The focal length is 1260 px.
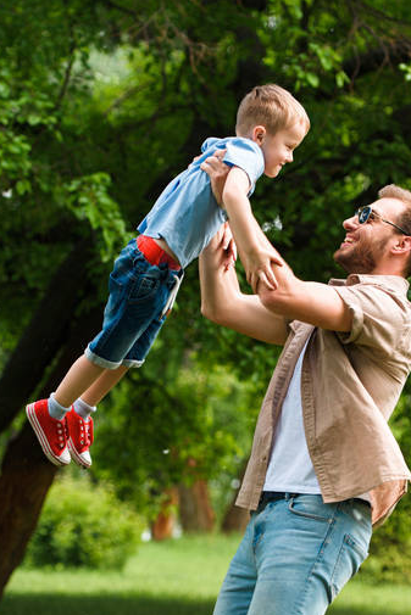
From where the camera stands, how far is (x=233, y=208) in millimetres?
3860

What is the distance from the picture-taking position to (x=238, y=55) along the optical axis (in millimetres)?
11731

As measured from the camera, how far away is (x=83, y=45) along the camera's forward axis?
10442 mm

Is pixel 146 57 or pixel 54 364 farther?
pixel 54 364

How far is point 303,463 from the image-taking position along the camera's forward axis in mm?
4228

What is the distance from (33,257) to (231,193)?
9.25 m

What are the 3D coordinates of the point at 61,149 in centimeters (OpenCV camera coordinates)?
(-124, -136, 1089)

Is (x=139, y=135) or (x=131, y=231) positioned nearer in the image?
(x=131, y=231)

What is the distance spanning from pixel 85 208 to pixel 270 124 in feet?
17.1

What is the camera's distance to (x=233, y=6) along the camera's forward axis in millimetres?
11348

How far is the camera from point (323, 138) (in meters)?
10.9

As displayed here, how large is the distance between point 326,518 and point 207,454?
1328cm

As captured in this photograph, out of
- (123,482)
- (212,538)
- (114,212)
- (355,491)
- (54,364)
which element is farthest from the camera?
(212,538)

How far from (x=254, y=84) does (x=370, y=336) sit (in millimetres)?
7437

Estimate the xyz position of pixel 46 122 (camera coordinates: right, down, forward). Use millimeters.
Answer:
(-1182, -1382, 9478)

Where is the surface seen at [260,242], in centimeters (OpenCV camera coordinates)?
(17, -20, 385)

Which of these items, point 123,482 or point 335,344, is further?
point 123,482

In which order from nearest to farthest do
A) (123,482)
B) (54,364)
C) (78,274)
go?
(78,274) < (54,364) < (123,482)

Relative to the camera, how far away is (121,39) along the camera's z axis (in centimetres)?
1075

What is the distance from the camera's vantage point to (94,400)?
497 cm

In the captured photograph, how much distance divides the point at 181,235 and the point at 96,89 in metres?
12.7

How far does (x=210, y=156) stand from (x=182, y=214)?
36cm

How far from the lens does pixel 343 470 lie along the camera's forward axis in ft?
13.4
